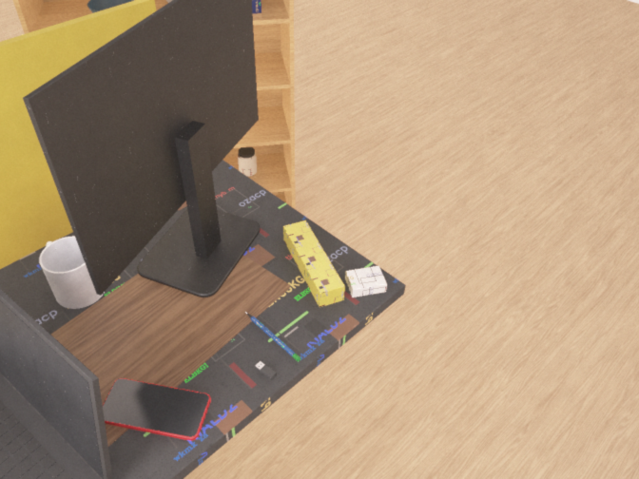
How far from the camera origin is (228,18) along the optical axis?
0.959m

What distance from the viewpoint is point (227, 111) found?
104.8 centimetres

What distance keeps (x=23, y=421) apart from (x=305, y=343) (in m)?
0.446

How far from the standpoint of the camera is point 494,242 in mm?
2361

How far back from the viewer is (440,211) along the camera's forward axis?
2497 millimetres

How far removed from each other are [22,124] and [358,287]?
2.522 feet

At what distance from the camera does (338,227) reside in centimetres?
240.5

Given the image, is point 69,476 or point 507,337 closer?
point 69,476

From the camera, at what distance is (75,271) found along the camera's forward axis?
941 mm

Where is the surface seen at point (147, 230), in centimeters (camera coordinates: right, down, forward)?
(-27.7, -1.5, 90.2)

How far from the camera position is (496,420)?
1.779 metres

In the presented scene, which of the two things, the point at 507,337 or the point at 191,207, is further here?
the point at 507,337

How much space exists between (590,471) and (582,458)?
0.041m

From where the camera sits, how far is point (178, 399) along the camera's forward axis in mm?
863

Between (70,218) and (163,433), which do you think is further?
(163,433)

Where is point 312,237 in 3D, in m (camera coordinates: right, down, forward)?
(-0.014, -0.005, 1.089)

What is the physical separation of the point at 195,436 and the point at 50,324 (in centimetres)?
35.1
